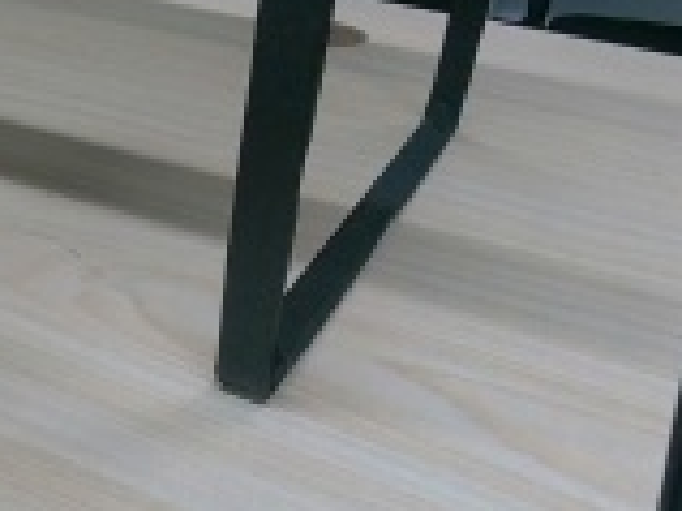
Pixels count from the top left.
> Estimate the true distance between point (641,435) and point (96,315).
10.5 centimetres
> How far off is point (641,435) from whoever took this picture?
18.0 centimetres
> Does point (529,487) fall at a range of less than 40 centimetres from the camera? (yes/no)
yes
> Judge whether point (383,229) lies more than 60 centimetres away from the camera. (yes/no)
no
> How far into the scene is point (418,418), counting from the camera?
17.3 centimetres
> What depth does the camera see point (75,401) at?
15.9 centimetres
